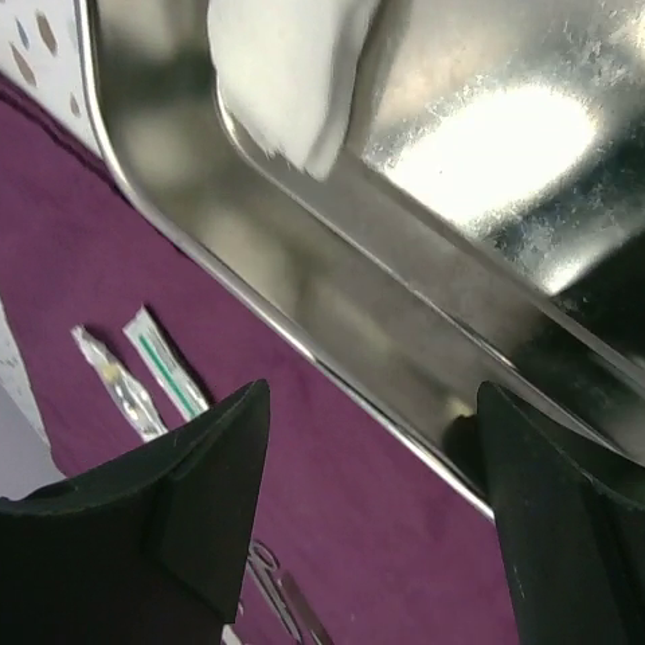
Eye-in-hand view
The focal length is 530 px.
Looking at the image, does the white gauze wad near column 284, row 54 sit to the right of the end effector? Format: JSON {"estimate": false}
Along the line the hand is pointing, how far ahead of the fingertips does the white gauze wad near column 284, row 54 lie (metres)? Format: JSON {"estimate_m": 0.075}
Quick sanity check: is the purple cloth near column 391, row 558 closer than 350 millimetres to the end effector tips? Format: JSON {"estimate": true}
